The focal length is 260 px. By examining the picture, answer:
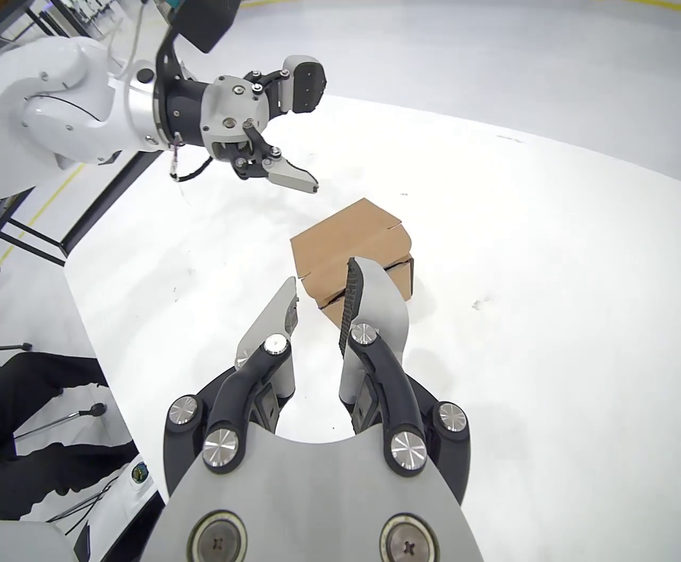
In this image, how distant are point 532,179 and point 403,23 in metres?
2.263

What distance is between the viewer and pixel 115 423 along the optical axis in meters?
1.066

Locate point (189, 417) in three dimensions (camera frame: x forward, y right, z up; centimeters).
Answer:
(6.9, -3.9, -3.9)

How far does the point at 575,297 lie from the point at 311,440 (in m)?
0.278

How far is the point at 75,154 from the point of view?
0.725 ft

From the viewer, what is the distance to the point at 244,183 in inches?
17.00

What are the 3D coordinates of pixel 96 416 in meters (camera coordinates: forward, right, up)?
(1.075, -1.046, -0.634)

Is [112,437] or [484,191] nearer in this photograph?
[484,191]

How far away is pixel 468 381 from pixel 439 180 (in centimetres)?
23.5

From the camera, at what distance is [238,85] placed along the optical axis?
232 mm

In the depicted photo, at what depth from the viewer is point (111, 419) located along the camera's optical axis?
1.080 meters

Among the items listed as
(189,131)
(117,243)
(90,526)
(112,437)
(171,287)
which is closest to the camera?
(189,131)

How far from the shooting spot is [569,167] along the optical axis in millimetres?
268

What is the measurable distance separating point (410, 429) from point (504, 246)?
26.2 cm

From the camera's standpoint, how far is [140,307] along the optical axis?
38.3 centimetres

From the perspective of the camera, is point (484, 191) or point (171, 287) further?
point (171, 287)

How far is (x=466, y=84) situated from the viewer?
1.282 m

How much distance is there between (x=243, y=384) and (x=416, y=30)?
2.405 m

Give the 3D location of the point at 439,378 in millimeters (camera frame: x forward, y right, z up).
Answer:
(227, 97, -94)

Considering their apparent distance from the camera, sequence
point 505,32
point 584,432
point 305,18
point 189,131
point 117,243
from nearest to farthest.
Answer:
point 584,432 < point 189,131 < point 117,243 < point 505,32 < point 305,18

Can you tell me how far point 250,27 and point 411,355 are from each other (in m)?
3.633

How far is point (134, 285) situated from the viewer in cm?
40.7
